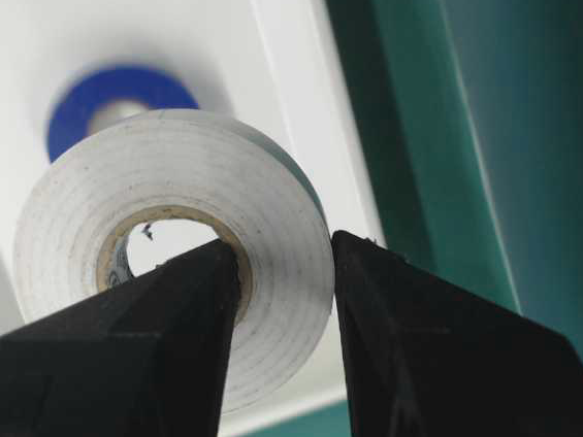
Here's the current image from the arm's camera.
Operator: camera to pixel (448,198) distance pls
A) 0.191 m
B) 0.378 m
Robot: B
Operator: Under 0.032 m from the camera, pixel (545,430)?
A) Yes
B) No
Robot: B
Operator: How much distance separates the camera from pixel (191,58)?
A) 0.341 m
B) 0.727 m
Robot: A
Operator: What distance separates pixel (338,60) from the camera?
A) 0.338 m
B) 0.743 m
C) 1.634 m
D) 3.593 m
Robot: A
Operator: Which one is less deep in the scene, pixel (65,105) or pixel (108,307)?
A) pixel (108,307)
B) pixel (65,105)
Robot: A
Operator: Give me the depth of pixel (343,88).
A) 0.582 m
B) 0.202 m
C) 0.343 m
D) 0.987 m
Robot: C
Operator: What distance separates pixel (448,198) from pixel (65,105)?
A) 0.055 m
B) 0.107 m
C) 0.406 m
D) 0.209 m
Robot: D
